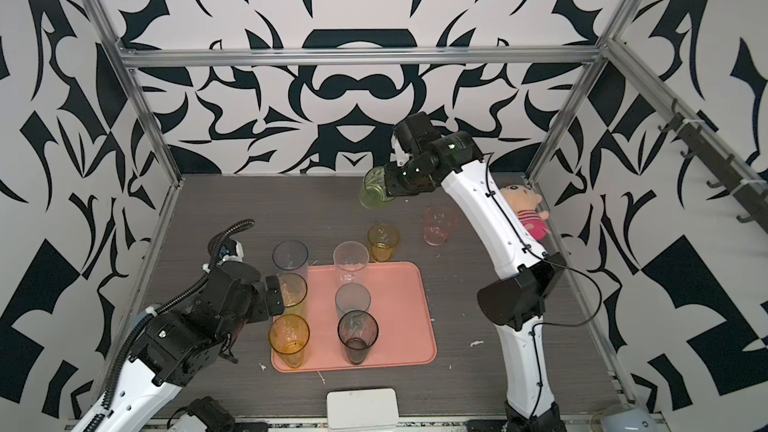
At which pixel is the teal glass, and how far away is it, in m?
(351, 295), 0.847 m
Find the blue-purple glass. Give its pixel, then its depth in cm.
(289, 255), 88.0 cm
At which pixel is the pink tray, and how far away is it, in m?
(399, 296), 1.002 m
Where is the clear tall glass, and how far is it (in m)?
(351, 259), 0.920 m
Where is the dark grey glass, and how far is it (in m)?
(357, 331), 0.853 m
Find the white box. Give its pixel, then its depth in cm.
(366, 409), 75.2 cm
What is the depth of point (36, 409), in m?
0.701
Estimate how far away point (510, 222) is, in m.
0.562
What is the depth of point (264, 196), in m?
1.233
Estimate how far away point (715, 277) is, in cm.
67.8
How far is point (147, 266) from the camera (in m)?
1.083
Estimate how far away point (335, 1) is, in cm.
87.3
